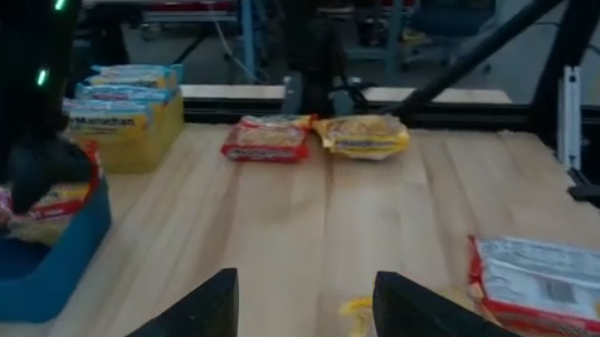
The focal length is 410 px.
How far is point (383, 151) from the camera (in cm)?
59.5
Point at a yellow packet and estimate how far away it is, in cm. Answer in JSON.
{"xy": [360, 136], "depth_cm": 59.0}
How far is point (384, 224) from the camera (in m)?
0.500
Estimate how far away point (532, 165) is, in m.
0.599
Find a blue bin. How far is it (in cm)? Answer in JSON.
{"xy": [1, 264], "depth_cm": 45.7}
